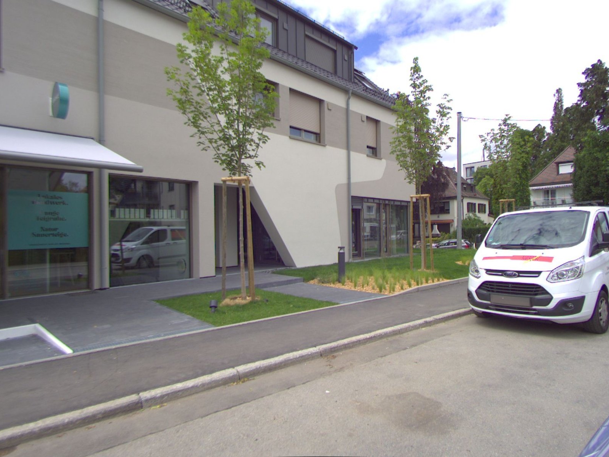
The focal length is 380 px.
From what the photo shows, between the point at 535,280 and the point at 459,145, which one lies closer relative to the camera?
the point at 535,280

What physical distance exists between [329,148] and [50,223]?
31.0 feet

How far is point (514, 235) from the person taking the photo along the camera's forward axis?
7635 mm

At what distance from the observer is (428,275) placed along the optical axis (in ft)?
32.8

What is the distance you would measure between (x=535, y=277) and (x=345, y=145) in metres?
10.9

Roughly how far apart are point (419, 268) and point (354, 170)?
19.7 ft

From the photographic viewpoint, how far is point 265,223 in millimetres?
13103

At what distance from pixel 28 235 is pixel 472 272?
8.95 m

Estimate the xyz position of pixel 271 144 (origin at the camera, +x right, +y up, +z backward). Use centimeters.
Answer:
(-107, 271, -1267)

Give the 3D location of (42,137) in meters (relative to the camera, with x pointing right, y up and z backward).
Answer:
(-5.08, 1.71, -7.59)

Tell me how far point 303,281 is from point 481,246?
516 cm

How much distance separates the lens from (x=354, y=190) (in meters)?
15.8

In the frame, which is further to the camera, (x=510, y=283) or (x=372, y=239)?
(x=372, y=239)

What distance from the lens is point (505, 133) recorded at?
16.0 m

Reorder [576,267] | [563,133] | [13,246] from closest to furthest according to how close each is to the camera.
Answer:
[576,267] < [13,246] < [563,133]

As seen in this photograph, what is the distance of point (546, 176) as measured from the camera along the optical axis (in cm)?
4313

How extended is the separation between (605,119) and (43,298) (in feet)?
50.4

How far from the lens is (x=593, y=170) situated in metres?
24.1

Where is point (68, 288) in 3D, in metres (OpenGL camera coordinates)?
(-5.41, -1.33, -8.99)

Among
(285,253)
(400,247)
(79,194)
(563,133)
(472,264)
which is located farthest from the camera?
(563,133)

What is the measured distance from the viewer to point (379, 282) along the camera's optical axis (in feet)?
30.5

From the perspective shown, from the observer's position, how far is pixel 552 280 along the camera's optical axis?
5.31m

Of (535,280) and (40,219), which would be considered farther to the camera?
(40,219)
